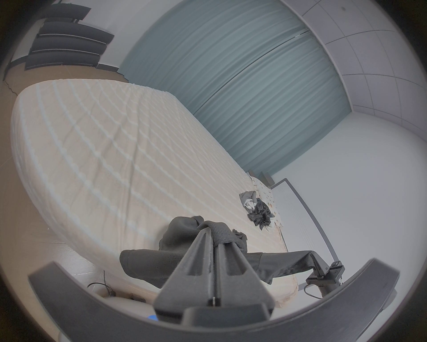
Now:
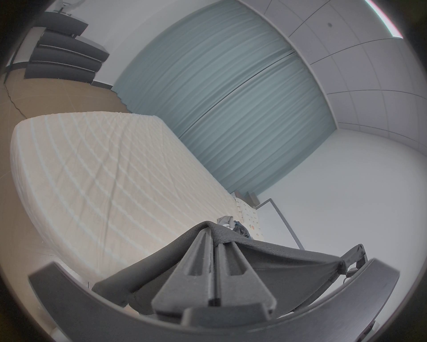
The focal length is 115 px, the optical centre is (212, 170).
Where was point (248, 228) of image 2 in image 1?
[267, 205]
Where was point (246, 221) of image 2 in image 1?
[263, 199]
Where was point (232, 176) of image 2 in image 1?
[246, 155]
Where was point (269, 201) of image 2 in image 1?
[285, 181]
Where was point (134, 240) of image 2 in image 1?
[163, 210]
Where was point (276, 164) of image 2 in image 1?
[291, 144]
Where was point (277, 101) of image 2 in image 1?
[292, 79]
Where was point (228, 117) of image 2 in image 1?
[243, 94]
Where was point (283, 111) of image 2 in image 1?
[298, 89]
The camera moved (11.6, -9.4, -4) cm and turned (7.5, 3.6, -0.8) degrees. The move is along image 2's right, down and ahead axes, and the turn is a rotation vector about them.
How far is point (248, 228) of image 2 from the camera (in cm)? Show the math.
Same point in image 1: (267, 205)
Lens distortion: too large to triangulate
Estimated depth ≈ 118.2 cm
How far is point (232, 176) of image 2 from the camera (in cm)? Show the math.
Same point in image 1: (246, 155)
Lens distortion: small
With the camera's turn undone = (246, 155) rotated by (-7.5, -3.6, 0.8) degrees = (238, 171)
Disparity in x = 238 − 232 = 6 px, too small to triangulate
Estimated depth ≈ 197.5 cm
